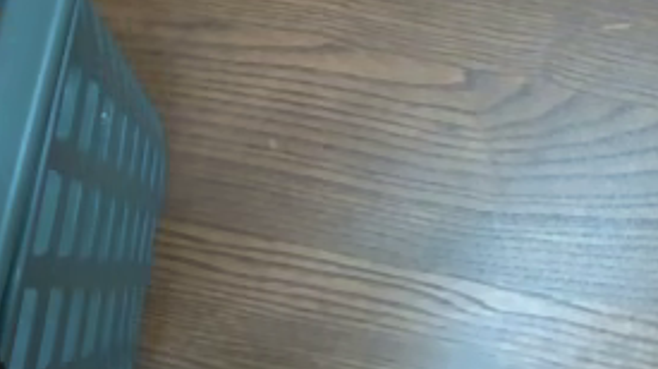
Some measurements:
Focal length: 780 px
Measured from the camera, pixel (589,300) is 441 millimetres away.
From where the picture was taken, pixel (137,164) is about 368 millimetres away.
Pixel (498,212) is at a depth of 452 millimetres.
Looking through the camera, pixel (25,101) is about 179 millimetres away.
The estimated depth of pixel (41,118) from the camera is 181 millimetres.
